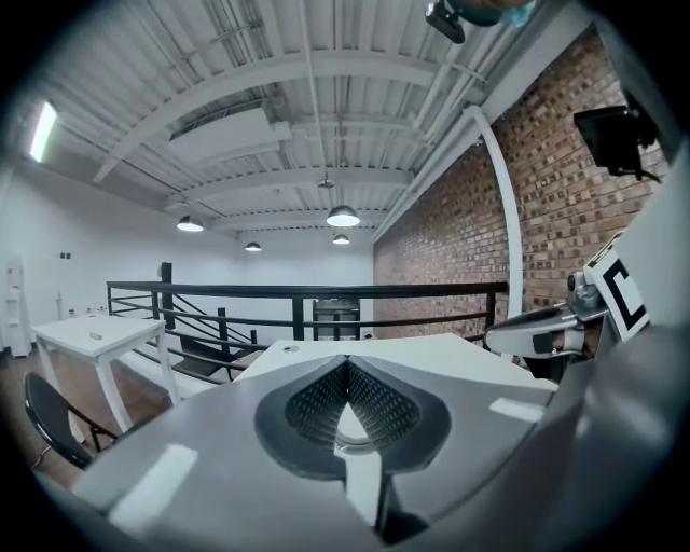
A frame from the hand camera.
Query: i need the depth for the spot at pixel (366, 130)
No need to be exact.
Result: approximately 1.8 m
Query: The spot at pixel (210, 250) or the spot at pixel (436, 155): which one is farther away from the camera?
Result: the spot at pixel (210, 250)
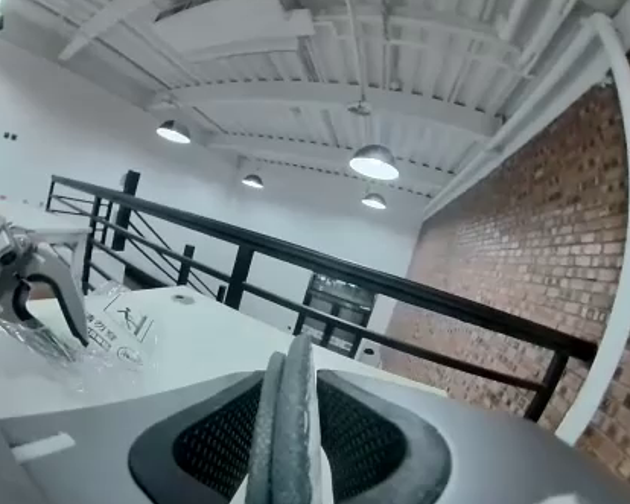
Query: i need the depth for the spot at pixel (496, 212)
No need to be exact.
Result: approximately 2.0 m
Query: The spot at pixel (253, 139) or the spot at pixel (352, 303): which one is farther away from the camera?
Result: the spot at pixel (352, 303)
